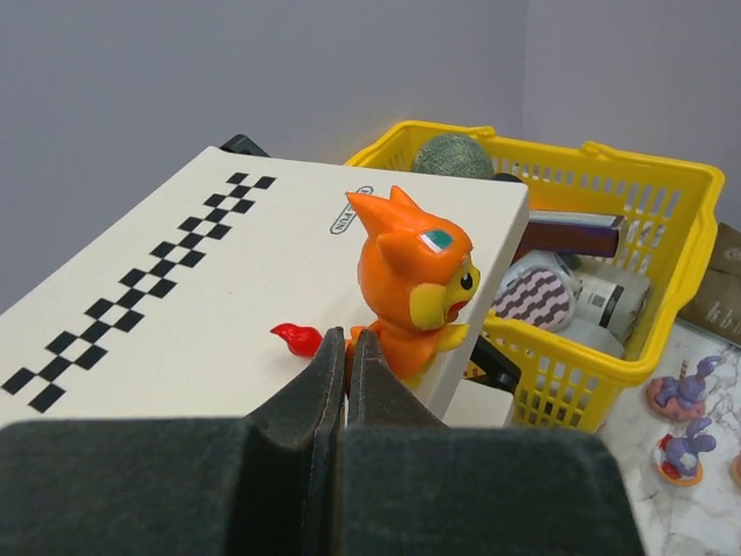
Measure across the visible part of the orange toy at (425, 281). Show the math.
True size ≈ 3.9 cm
Opposite edges: (361, 291), (480, 274)
Size in pixels = √((480 − 361)² + (291 − 274)²) = 120 px
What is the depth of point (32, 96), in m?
0.399
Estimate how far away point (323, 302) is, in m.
0.214
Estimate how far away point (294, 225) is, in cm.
26.2
